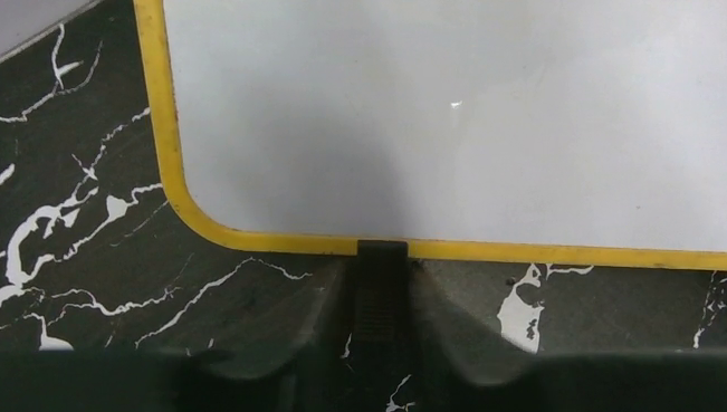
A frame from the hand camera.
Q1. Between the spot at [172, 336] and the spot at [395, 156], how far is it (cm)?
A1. 9.9 cm

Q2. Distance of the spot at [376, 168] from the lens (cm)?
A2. 11.7 cm

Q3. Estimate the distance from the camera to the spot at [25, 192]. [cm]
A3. 16.5 cm

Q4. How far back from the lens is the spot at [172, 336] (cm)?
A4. 15.9 cm

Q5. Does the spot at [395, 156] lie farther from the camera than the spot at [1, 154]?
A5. No

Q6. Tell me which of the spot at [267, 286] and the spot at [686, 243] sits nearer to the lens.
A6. The spot at [686, 243]

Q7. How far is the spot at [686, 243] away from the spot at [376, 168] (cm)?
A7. 8.9 cm

